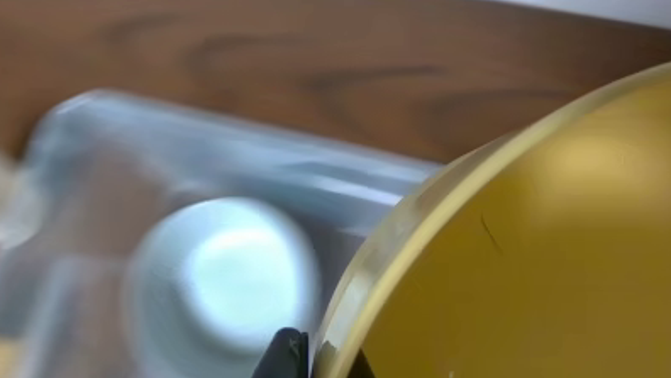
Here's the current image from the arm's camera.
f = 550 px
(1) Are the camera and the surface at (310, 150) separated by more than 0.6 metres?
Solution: No
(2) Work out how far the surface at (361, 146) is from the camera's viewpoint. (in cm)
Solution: The depth is 41.5 centimetres.
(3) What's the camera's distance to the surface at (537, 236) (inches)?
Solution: That's 5.1 inches.
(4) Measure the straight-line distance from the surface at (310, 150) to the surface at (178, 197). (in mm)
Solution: About 181 millimetres apart.
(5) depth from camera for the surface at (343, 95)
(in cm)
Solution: Approximately 42.5 centimetres.
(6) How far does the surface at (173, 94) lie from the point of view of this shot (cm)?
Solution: Looks like 45.1 centimetres.
